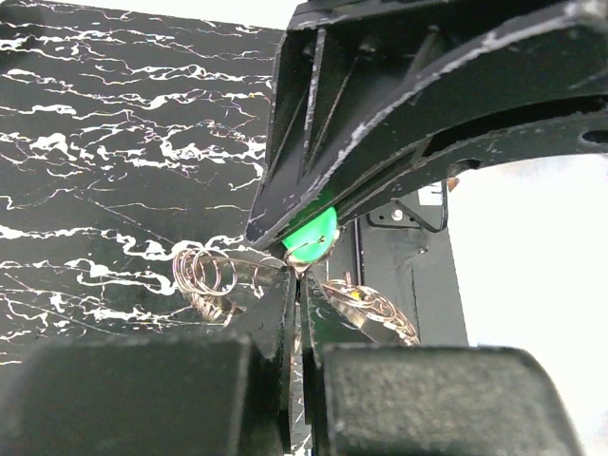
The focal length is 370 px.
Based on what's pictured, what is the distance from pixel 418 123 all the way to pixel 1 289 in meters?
0.456

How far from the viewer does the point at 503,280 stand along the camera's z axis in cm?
46.1

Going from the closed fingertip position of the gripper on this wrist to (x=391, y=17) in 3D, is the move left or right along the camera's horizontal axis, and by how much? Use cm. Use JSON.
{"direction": "right", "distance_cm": 2.3}

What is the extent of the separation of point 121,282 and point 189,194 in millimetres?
128

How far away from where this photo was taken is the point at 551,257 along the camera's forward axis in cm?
48.5

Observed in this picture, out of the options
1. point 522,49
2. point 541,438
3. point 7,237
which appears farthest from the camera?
point 7,237

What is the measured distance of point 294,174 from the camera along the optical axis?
129mm

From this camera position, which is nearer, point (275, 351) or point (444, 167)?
point (275, 351)

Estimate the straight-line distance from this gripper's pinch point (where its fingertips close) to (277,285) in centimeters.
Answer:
3.1

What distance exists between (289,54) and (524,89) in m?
0.082

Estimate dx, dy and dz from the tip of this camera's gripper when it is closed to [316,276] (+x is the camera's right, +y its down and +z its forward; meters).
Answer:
(0.015, 0.033, 0.278)

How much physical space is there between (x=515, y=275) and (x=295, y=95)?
0.440m

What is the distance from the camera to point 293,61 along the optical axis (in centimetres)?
13.1

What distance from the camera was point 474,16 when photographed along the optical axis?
0.256ft

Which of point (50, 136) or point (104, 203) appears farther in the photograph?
point (50, 136)

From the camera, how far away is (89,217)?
1.392ft

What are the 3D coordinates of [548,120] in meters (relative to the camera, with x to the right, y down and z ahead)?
(0.055, -0.025, 0.083)

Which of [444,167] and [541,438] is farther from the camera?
[444,167]

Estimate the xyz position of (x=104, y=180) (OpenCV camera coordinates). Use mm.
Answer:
(-243, -62, 446)

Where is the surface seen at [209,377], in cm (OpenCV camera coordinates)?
(-0.9, 1.3, 3.3)

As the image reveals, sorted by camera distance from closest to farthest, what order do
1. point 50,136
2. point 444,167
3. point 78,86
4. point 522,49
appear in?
point 522,49
point 444,167
point 50,136
point 78,86

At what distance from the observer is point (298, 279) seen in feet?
0.424

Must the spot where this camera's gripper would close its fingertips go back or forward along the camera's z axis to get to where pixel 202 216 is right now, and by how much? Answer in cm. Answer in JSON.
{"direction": "forward", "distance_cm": 29.4}

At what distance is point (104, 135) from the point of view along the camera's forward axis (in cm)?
47.2

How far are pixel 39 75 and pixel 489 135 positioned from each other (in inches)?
23.81

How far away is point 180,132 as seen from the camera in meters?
0.490

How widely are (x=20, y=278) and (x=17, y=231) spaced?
0.188 feet
